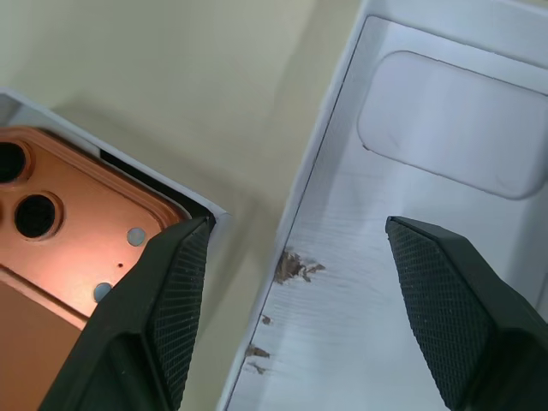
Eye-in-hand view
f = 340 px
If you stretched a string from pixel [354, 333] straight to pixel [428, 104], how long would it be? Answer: about 3.9 inches
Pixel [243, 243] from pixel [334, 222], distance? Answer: about 1.5 inches
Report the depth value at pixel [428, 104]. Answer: about 5.6 inches
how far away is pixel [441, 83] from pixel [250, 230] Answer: about 4.0 inches
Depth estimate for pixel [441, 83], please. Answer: about 5.6 inches
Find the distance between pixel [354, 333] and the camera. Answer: about 5.0 inches
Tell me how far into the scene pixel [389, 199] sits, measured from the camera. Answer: about 5.4 inches
